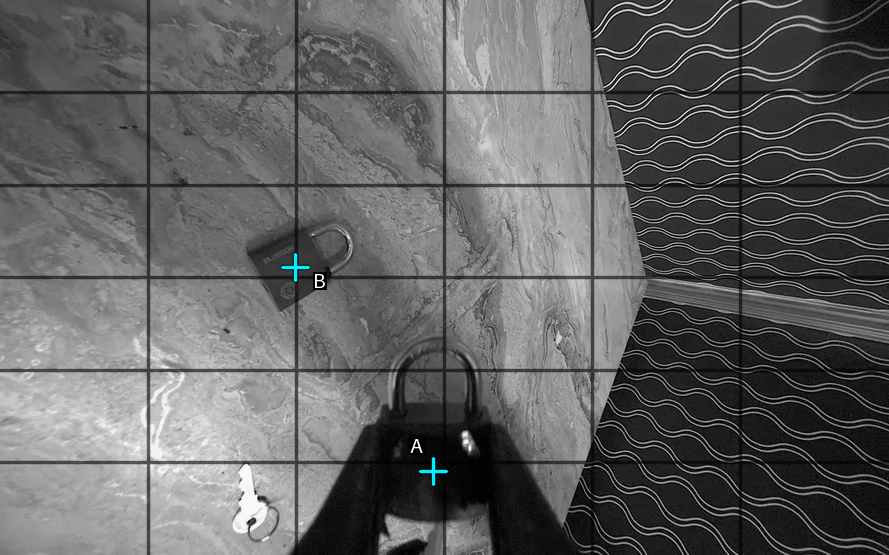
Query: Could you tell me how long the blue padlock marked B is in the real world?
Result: Around 6.3 cm
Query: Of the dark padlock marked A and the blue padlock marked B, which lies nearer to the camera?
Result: The dark padlock
